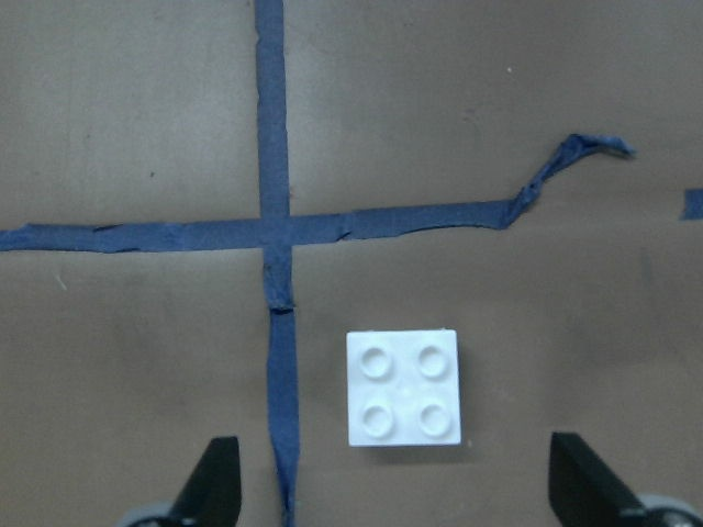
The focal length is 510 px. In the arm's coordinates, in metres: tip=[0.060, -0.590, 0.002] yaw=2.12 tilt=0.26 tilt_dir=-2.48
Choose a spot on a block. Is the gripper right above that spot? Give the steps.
Block: pixel (401, 372)
Where the gripper would land: (392, 448)
Offset right in the picture: about 0.002 m
Offset up in the picture: about 0.025 m
Picture right, in the arm's axes = (cos(yaw), sin(yaw)) = (cos(2.12), sin(2.12)) = (-0.522, 0.853)
Picture up, in the arm's axes = (-sin(yaw), cos(yaw)) = (-0.853, -0.522)
Move = offset right * picture right + offset up * picture up = 0.002 * (-0.522, 0.853) + 0.025 * (-0.853, -0.522) = (-0.022, -0.011) m
New position = tip + move = (0.060, -0.590) + (-0.022, -0.011) = (0.038, -0.601) m
Length of the move = sqrt((-0.022)^2 + (-0.011)^2) = 0.025 m
Lined up (within 0.02 m)? 0.025 >= 0.02, so no
